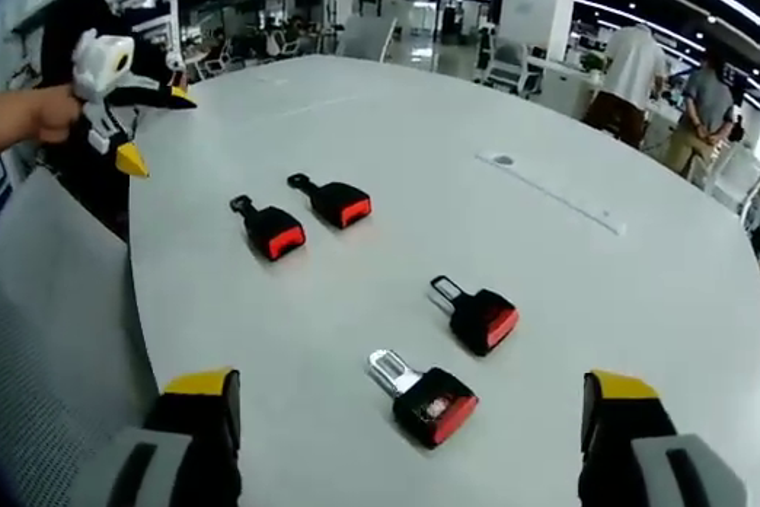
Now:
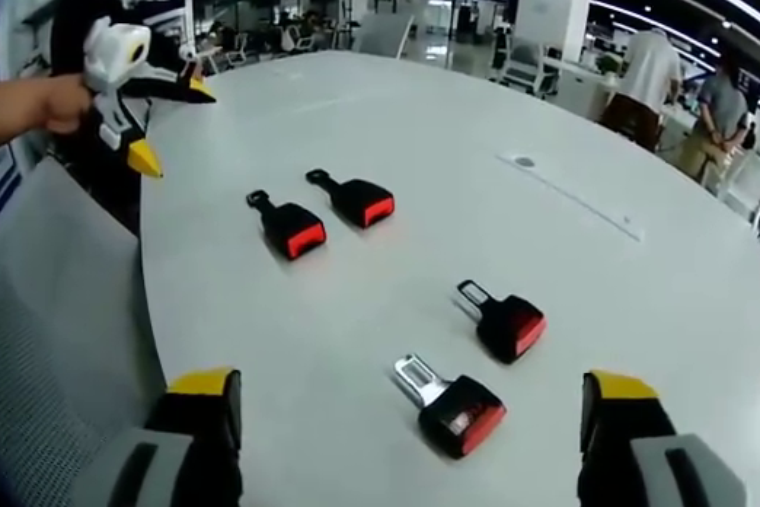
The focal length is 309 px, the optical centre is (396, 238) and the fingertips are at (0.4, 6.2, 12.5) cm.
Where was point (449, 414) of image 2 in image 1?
[421, 404]
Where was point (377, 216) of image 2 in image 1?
[354, 217]
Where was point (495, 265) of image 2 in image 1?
[471, 261]
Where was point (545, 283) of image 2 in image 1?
[524, 277]
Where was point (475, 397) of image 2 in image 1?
[446, 387]
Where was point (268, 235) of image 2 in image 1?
[251, 238]
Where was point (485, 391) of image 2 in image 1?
[456, 382]
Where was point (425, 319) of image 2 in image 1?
[403, 315]
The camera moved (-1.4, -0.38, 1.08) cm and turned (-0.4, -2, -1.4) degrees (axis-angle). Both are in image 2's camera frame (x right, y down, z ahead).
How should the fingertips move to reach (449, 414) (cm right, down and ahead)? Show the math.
Match in image 1: (421, 404)
Lens distortion: too large to triangulate
Depth ~ 17.7 cm
Right of the camera ~ 3.5 cm
Down from the camera ~ 11.5 cm
From the fingertips = (right, down, depth) - fingertips = (3.5, 11.5, 17.7) - (0.4, 6.2, 12.5) = (3.1, 5.3, 5.2) cm
Between the fingers? no
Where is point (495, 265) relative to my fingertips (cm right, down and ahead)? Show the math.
Match in image 1: (471, 261)
Lens distortion: too large to triangulate
Depth ~ 32.4 cm
Right of the camera ~ 10.8 cm
Down from the camera ~ 2.9 cm
From the fingertips = (right, down, depth) - fingertips = (10.8, 2.9, 32.4) - (0.4, 6.2, 12.5) = (10.4, -3.3, 19.9) cm
Between the fingers? no
